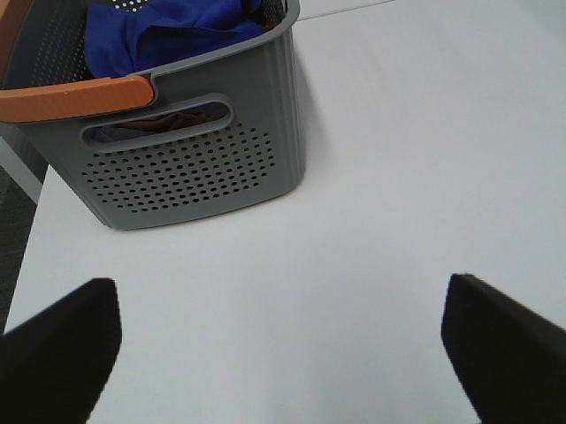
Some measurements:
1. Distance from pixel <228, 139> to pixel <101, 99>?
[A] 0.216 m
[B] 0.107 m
B
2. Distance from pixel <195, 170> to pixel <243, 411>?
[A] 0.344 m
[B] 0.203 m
B
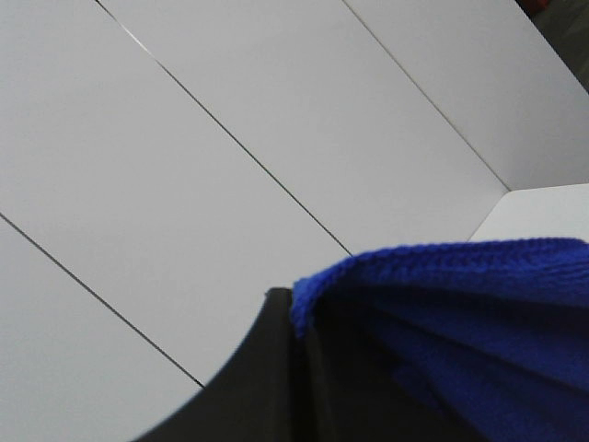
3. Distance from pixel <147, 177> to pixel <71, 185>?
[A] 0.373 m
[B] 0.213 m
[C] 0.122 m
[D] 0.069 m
C
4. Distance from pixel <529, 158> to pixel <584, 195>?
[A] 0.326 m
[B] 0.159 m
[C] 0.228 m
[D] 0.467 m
C
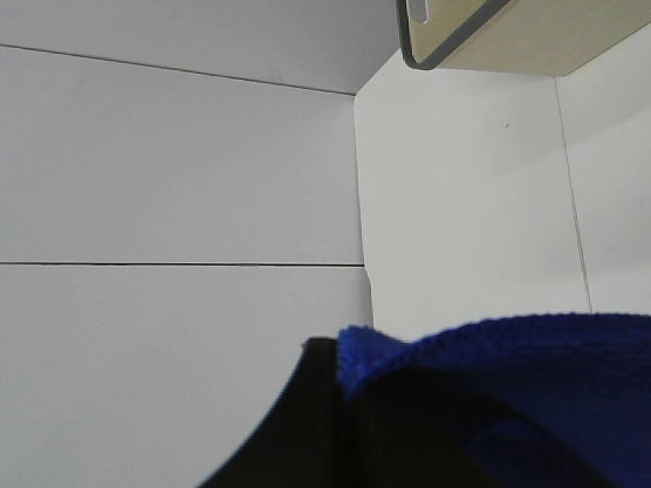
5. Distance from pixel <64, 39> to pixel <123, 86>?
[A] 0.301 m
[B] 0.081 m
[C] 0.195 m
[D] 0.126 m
D
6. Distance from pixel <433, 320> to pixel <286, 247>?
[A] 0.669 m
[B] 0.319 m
B
